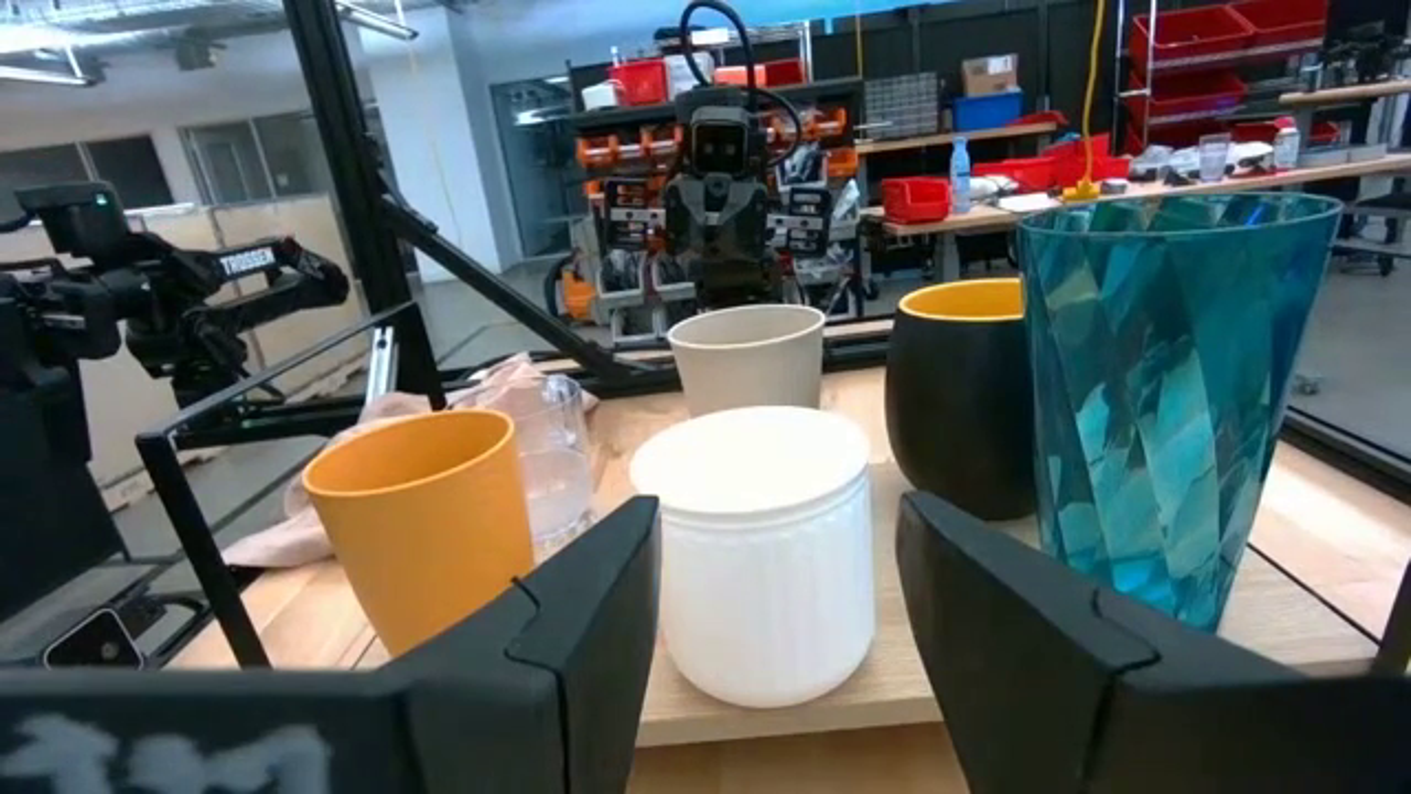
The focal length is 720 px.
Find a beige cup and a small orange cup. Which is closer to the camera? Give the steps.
Beige cup: at (746, 349), depth ~ 33.4 cm
Small orange cup: at (404, 506), depth ~ 24.4 cm
Comparison: 24.4 < 33.4
Closer: small orange cup
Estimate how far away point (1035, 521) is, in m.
0.346
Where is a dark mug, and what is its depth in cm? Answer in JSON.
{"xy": [957, 353], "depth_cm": 32.2}
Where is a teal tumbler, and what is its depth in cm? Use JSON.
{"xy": [1173, 283], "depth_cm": 20.6}
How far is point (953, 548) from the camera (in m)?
0.085
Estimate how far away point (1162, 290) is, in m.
0.208
